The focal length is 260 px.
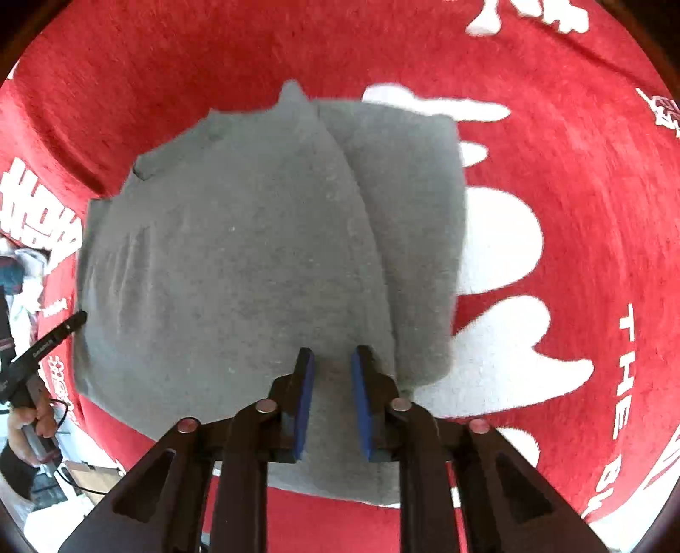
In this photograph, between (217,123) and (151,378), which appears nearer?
(151,378)

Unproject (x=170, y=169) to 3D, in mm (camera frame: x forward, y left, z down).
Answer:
(204, 165, -121)

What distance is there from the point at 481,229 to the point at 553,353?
0.283 feet

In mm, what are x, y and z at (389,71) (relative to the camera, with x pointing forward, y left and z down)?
(164, -48, -189)

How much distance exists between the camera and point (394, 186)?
0.457 ft

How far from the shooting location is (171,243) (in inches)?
6.70

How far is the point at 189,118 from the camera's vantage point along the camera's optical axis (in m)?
0.196

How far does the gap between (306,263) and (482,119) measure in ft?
0.548

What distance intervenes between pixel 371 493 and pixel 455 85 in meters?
0.292

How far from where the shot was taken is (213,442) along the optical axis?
67 millimetres

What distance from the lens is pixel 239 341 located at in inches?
5.64

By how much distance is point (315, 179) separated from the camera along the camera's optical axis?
150mm

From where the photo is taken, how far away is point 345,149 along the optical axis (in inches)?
5.96

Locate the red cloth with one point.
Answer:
(573, 192)

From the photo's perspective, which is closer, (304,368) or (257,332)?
(304,368)

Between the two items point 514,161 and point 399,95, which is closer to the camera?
point 514,161

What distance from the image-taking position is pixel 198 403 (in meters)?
0.143

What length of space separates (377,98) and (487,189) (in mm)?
114
